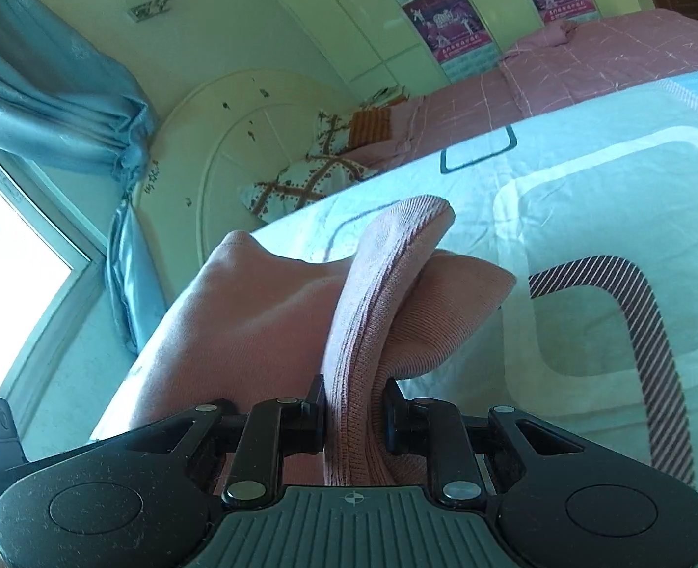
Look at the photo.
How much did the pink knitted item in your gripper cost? I can't tell its price from the photo.
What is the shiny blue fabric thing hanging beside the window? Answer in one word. Curtain
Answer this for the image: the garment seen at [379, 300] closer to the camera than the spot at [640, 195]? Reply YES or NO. YES
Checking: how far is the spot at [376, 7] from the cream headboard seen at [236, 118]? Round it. 131 centimetres
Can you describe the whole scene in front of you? I'm in a bedroom, seen at a tilt, with my black gripper holding a piece of pinkish ribbed fabric over a bed with a pale, patterned sheet. Behind it are a rounded cream headboard, some patterned pillows and a dusty pink bed covering. A bright window with a shiny blue curtain is on the left, and there are pale cabinets with purple posters at the top.
